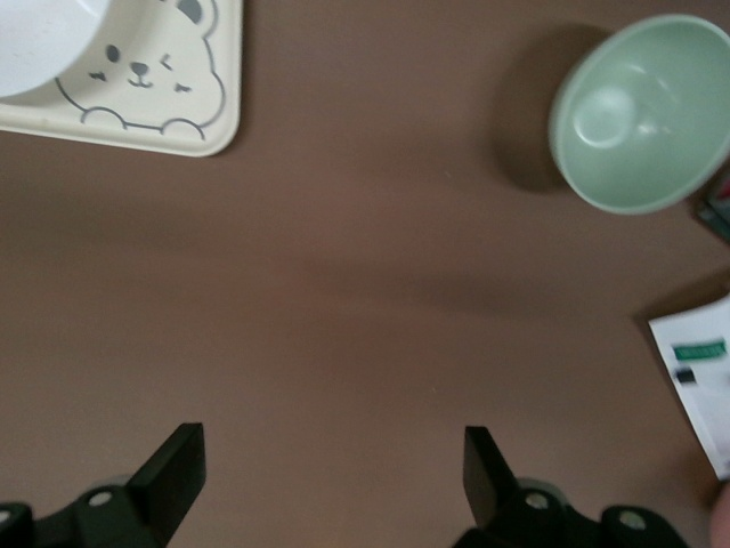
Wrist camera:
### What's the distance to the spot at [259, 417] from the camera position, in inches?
17.4 in

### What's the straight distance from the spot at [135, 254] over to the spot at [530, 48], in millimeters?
344 mm

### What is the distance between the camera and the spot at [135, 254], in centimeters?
36.4 cm

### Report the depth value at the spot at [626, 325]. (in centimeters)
41.3 cm

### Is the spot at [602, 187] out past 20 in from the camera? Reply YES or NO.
NO

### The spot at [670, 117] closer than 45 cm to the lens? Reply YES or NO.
YES

